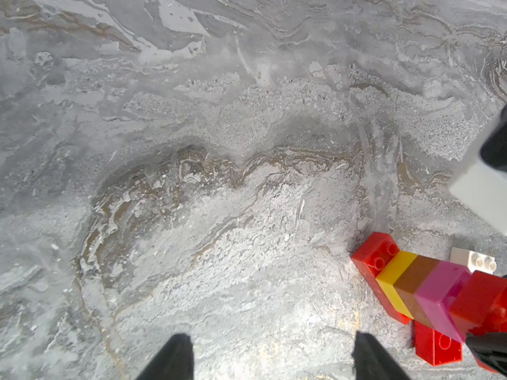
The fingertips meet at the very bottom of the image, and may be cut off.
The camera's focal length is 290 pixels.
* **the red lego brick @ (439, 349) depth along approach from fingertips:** 9.6 cm
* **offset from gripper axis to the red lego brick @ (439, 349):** right by 13.7 cm, down by 13.4 cm
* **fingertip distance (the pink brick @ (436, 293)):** 14.0 cm
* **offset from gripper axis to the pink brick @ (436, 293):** right by 10.4 cm, down by 5.4 cm
